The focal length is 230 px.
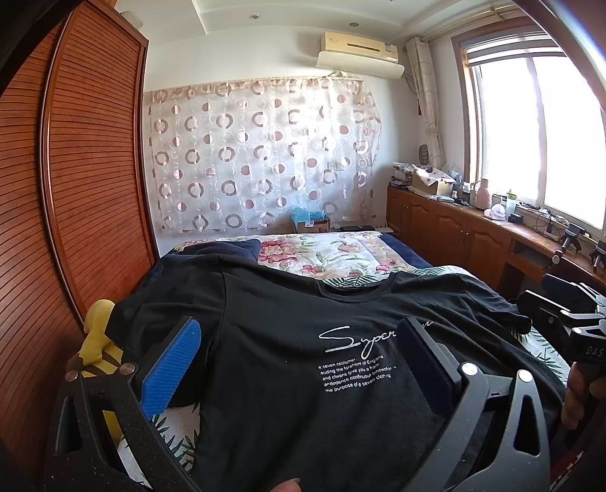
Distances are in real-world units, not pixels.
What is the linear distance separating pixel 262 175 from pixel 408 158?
1504 millimetres

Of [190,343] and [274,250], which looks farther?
[274,250]

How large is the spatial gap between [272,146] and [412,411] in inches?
81.04

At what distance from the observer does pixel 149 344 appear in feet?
0.752

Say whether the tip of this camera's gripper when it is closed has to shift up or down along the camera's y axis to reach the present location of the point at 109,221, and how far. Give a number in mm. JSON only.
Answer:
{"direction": "up", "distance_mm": 179}

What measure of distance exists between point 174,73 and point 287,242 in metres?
1.910

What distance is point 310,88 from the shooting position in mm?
1710

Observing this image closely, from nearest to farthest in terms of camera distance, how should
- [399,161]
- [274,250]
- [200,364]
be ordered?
[200,364]
[274,250]
[399,161]

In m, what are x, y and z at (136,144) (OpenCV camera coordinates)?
(-0.850, -0.589, 0.921)

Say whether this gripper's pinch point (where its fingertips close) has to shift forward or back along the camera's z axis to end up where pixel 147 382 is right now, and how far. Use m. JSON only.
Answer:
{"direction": "back", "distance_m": 0.070}

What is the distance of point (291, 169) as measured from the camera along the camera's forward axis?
199.4 centimetres

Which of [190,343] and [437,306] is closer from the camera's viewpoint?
[190,343]

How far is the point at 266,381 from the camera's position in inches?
9.52

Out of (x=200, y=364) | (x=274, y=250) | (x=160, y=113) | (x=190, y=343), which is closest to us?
(x=190, y=343)

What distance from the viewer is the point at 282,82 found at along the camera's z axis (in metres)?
1.655

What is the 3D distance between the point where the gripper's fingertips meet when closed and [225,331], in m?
0.153

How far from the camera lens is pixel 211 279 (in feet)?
1.039

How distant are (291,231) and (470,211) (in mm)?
1552

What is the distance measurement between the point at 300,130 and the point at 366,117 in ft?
2.132

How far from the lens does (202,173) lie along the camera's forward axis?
1.876 meters

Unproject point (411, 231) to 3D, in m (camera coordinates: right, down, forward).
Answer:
(1.012, -0.214, 1.897)

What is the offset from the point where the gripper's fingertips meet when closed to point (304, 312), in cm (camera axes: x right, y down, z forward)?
(1.1, 5.3, 22.0)

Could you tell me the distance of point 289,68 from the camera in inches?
63.37

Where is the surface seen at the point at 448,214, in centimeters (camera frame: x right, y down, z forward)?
(108.1, -29.6, 141.4)

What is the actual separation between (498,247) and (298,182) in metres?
1.685

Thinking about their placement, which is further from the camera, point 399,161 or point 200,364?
point 399,161

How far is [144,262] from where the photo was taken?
1.065 m
